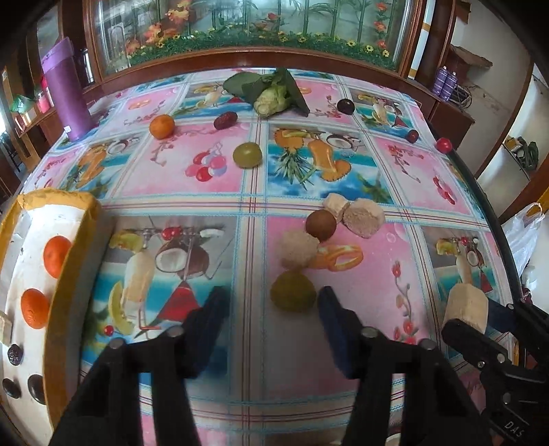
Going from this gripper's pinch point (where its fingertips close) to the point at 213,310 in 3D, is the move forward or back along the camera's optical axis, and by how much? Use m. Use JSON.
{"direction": "back", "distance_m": 0.037}

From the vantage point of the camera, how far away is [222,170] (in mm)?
182

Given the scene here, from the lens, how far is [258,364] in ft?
0.344

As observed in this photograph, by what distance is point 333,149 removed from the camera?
0.706 feet

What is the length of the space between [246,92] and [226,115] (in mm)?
81

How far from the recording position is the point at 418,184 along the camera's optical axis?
7.83 inches

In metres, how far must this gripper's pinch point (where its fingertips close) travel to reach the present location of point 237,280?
0.022

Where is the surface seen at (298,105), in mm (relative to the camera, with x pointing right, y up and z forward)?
(35, 169, 233)

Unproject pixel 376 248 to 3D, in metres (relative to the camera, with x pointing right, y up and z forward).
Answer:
(0.081, -0.009, 0.149)

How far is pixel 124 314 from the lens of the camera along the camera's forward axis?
11.1 cm

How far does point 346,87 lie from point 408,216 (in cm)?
28.4

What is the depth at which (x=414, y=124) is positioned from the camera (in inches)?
11.30

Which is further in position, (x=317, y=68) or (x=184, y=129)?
(x=317, y=68)

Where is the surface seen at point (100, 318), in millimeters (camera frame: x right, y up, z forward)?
(-122, -59, 106)

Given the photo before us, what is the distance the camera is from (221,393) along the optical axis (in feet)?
0.307

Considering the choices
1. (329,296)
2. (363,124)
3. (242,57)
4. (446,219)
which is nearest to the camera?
(329,296)

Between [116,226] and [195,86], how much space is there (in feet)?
0.984

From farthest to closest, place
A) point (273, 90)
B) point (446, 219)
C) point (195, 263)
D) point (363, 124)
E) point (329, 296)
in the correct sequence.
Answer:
point (363, 124) > point (273, 90) > point (446, 219) > point (195, 263) > point (329, 296)

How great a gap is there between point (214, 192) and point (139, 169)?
0.328ft

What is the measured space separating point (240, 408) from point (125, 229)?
15.6 centimetres

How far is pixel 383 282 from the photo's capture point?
0.135m

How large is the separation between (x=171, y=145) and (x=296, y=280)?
0.203m

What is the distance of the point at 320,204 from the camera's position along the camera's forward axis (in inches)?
6.61

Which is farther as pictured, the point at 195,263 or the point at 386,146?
the point at 386,146

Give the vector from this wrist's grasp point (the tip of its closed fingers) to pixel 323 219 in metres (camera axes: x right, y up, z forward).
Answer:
(0.034, 0.046, 0.004)

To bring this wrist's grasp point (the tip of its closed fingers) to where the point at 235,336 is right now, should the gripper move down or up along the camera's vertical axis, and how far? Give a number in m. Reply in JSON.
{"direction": "down", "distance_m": 0.024}
